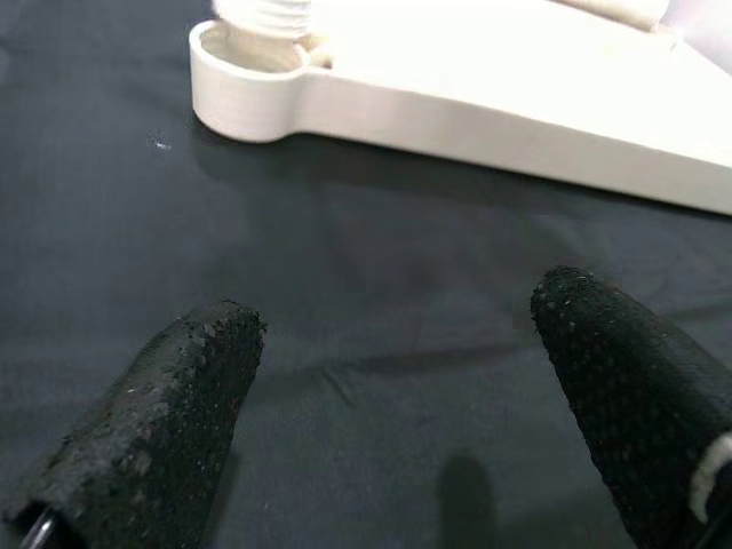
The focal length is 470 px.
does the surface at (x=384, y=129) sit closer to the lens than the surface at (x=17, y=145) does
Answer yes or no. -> no
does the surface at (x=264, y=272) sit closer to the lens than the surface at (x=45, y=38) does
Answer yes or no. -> yes
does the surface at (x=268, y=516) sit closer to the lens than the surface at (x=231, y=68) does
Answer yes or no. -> yes
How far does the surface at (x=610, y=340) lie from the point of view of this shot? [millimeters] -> 75 millimeters
